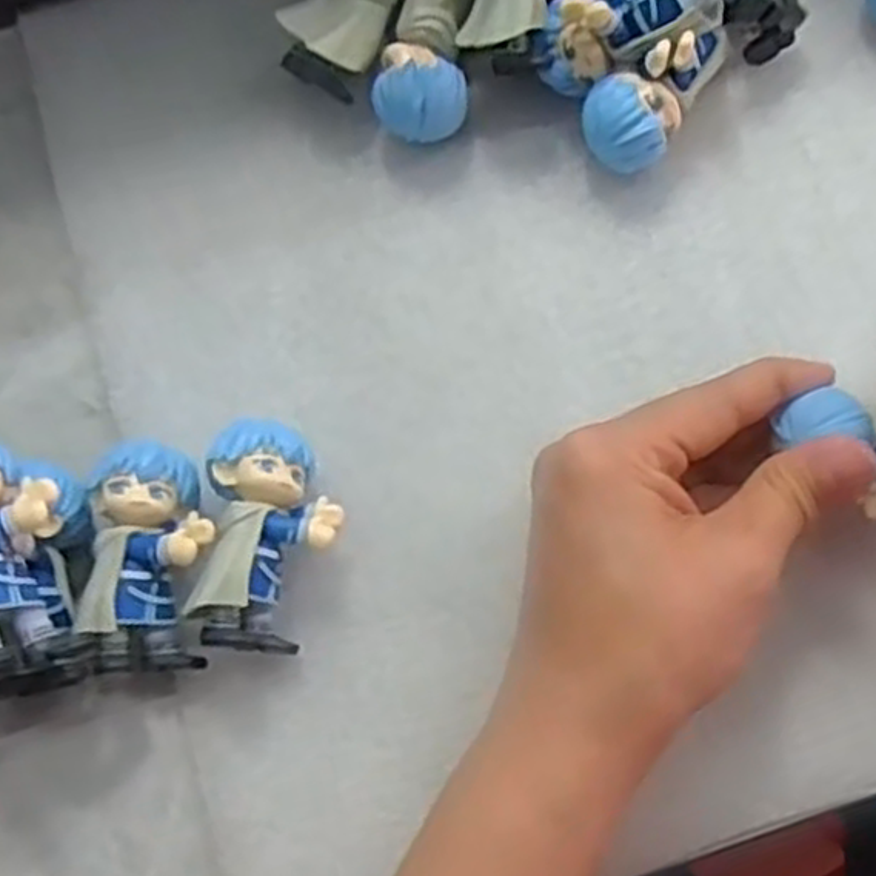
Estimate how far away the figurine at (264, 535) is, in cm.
29.1
